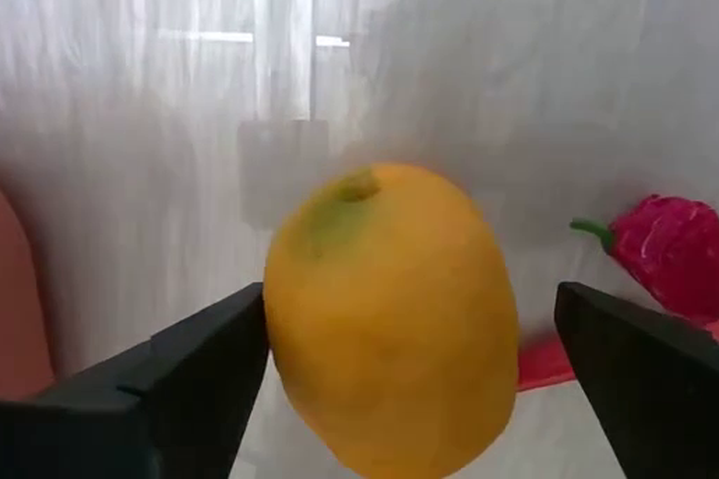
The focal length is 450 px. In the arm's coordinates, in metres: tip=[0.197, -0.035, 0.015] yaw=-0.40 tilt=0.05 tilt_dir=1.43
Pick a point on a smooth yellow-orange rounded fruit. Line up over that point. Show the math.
Smooth yellow-orange rounded fruit: pixel (393, 319)
Where the gripper would land: (417, 311)
Offset right in the picture ≈ -0.007 m
Offset up in the picture ≈ 0.011 m
Picture right, in the arm's axes = (cos(yaw), sin(yaw)) = (cos(-0.40), sin(-0.40)) = (0.921, -0.389)
Picture up, in the arm's axes = (-sin(yaw), cos(yaw)) = (0.389, 0.921)
Move = offset right · picture right + offset up · picture up = -0.007 · (0.921, -0.389) + 0.011 · (0.389, 0.921) = (-0.002, 0.013) m
New position = tip + move = (0.197, -0.035) + (-0.002, 0.013) = (0.195, -0.022) m
Length of the move = √((-0.002)² + 0.013²) = 0.013 m
Already lined up (within 0.02 m)? 0.013 < 0.02, so yes
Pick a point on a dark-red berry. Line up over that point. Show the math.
Dark-red berry: pixel (680, 253)
Where the gripper would land: (417, 311)
Offset right in the picture ≈ 0.061 m
Offset up in the picture ≈ 0.014 m
Picture right, in the arm's axes = (cos(yaw), sin(yaw)) = (cos(-0.40), sin(-0.40)) = (0.921, -0.389)
Picture up, in the arm's axes = (-sin(yaw), cos(yaw)) = (0.389, 0.921)
Move = offset right · picture right + offset up · picture up = 0.061 · (0.921, -0.389) + 0.014 · (0.389, 0.921) = (0.062, -0.011) m
New position = tip + move = (0.197, -0.035) + (0.062, -0.011) = (0.259, -0.046) m
Length of the move = √(0.062² + (-0.011)²) = 0.063 m
Already lined up (within 0.02 m)? 0.063 ≥ 0.02, so no
